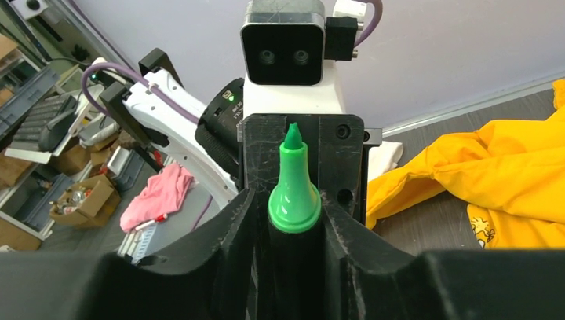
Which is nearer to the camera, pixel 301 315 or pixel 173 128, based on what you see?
pixel 301 315

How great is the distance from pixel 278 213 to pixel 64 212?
3239 mm

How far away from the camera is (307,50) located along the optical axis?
0.174 metres

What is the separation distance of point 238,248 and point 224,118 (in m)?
0.179

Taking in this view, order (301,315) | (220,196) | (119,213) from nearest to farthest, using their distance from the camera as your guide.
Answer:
(301,315)
(220,196)
(119,213)

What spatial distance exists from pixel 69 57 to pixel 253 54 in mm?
4751

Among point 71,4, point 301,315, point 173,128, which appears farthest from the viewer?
point 71,4

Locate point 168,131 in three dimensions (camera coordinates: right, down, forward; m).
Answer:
(-0.130, -0.032, 0.389)

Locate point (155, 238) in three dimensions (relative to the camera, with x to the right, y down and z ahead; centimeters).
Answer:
(-34.6, 21.4, 93.6)

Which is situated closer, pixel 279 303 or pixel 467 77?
pixel 279 303

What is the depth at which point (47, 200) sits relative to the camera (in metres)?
3.488

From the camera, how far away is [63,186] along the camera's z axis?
358.2cm

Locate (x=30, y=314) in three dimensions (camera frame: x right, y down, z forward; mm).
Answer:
(-23, 14, 31)

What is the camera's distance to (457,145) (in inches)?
21.02

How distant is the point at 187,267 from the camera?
0.059m

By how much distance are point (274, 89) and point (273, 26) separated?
3.8 cm

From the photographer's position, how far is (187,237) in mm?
94

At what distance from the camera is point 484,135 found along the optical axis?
54.0 cm

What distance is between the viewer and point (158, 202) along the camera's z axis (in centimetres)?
101.0

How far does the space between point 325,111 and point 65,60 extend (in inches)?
184.50

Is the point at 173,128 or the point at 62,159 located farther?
the point at 62,159

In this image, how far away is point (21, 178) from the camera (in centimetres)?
330.0

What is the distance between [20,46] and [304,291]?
15.172 ft
